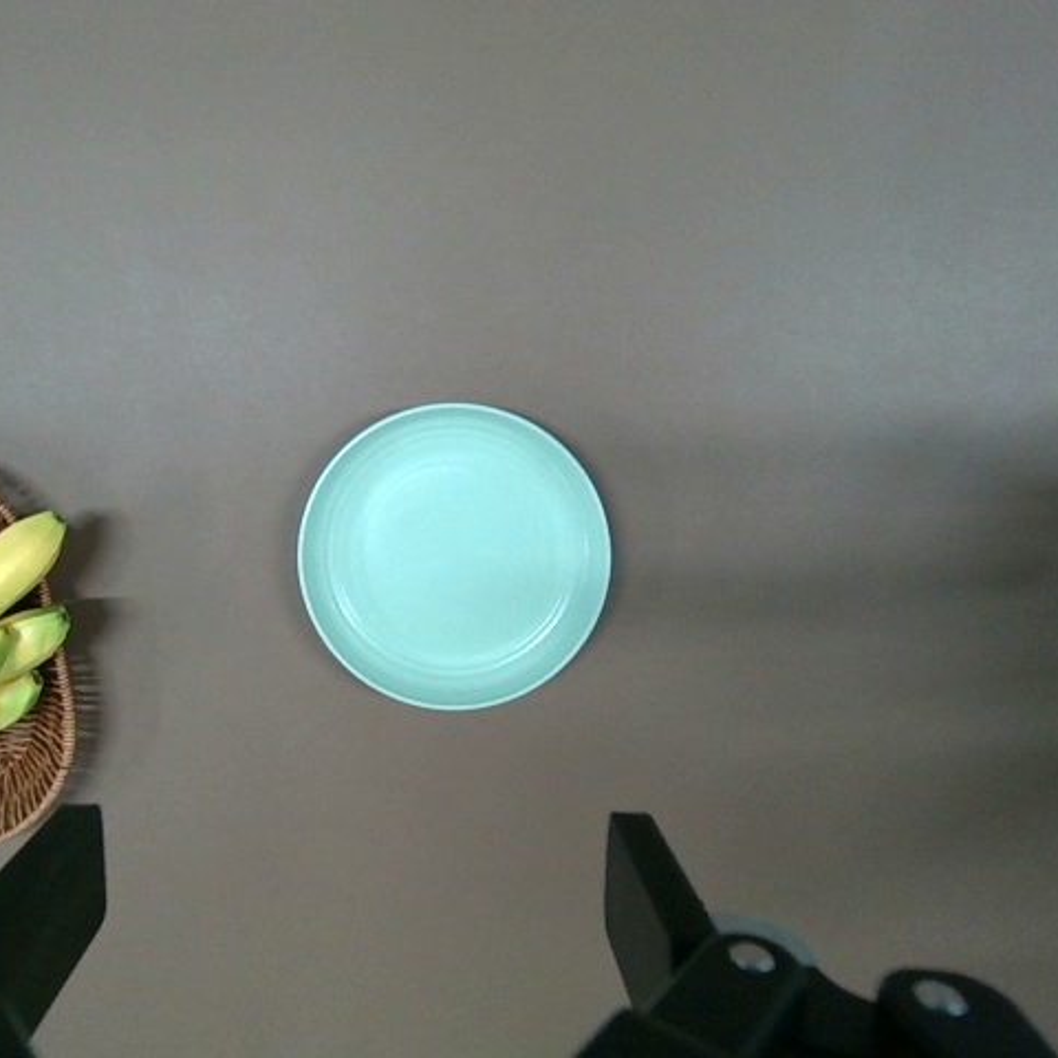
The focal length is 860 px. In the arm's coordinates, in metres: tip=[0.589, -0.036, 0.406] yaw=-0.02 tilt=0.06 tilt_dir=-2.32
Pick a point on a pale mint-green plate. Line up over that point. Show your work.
Pale mint-green plate: pixel (452, 554)
Where the gripper would land: (418, 553)
Error right in the image ≈ 0.023 m
Error up in the image ≈ -0.002 m
Image right, in the arm's axes = (cos(yaw), sin(yaw)) = (cos(-0.02), sin(-0.02)) = (1.000, -0.020)
Image up, in the arm's axes = (-sin(yaw), cos(yaw)) = (0.020, 1.000)
Move = error right * image right + error up * image up = 0.023 * (1.000, -0.020) + (-0.002) * (0.020, 1.000) = (0.023, -0.002) m
New position = tip + move = (0.589, -0.036) + (0.023, -0.002) = (0.612, -0.038) m
Distance to move = sqrt(0.023^2 + (-0.002)^2) = 0.023 m
Lined up before the move (within 0.02 m)? 0.023 >= 0.02, so no
